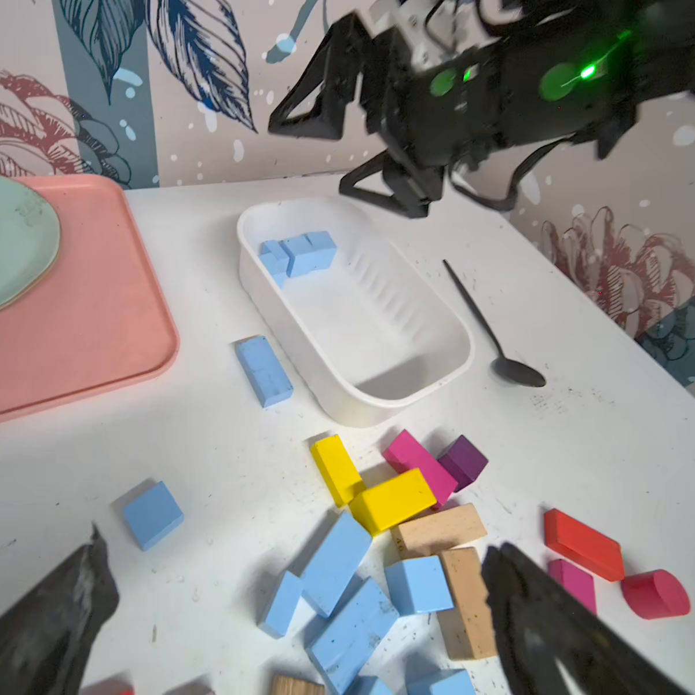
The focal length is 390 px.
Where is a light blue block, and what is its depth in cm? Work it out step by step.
Position in the image: (417, 580)
Edge pixels: (390, 594), (445, 579)
Apparent span = √((445 - 390)² + (594 - 579)²) = 57 px
Actual span ≈ 3.9 cm
Depth = focal length × actual span / apparent span = 390 × 3.9 / 57 = 26.7 cm
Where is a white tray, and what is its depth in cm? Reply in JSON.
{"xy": [375, 341], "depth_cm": 42.6}
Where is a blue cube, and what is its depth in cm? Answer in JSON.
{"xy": [274, 624], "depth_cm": 23.2}
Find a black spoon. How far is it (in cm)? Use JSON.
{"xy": [514, 370], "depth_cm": 43.5}
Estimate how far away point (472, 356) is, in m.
0.35
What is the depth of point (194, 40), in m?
0.43
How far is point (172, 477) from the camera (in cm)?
29.3
